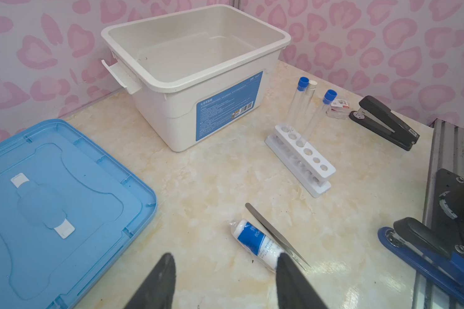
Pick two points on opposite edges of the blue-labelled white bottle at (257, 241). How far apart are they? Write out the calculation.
Actual size ≈ 3.3 cm
Endpoints: (249, 251), (264, 234)
Size in pixels = √((264 - 249)² + (251 - 234)²) = 23 px
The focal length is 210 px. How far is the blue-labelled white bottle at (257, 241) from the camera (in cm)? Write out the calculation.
Distance from the camera = focal length · actual size / size in pixels = 210 · 3.3 / 23 = 30.1 cm
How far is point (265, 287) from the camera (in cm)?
30.1
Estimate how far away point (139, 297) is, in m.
0.068
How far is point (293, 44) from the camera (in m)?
0.753
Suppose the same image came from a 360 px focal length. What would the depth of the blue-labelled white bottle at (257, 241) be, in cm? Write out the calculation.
Distance from the camera = focal length · actual size / size in pixels = 360 · 3.3 / 23 = 51.7 cm
